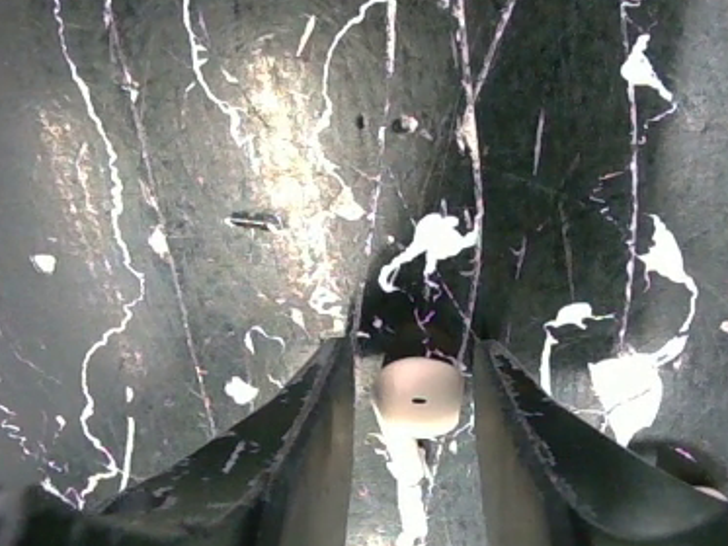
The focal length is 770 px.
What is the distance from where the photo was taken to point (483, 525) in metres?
0.168

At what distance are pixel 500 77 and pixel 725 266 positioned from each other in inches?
2.08

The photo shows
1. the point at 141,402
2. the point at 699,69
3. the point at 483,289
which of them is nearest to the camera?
the point at 699,69

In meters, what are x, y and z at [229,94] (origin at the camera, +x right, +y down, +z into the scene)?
(-0.024, -0.033, 0.141)

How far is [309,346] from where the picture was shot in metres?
0.158

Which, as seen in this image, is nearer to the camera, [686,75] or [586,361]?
[686,75]

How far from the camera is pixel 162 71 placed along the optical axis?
14.1cm

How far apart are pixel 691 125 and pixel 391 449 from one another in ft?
0.292

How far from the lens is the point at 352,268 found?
0.149 metres

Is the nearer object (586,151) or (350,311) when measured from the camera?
(586,151)

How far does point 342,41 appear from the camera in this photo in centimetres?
13.2

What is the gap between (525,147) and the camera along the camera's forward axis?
13.3 cm

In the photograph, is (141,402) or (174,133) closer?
(174,133)

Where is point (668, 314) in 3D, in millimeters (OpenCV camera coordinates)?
(57, 8, 139)

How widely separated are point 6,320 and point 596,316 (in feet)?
0.411

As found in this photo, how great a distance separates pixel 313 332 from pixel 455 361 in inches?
1.16

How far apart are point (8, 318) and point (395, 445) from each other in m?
0.089

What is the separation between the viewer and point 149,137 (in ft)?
0.483

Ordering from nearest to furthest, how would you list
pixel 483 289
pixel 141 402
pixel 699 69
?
pixel 699 69
pixel 483 289
pixel 141 402

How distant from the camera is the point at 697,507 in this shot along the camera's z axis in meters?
0.069

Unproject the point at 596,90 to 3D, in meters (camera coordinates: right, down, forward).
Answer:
(0.039, -0.031, 0.126)

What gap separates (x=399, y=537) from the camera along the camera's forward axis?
17.4 centimetres

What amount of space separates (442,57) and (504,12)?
0.013m
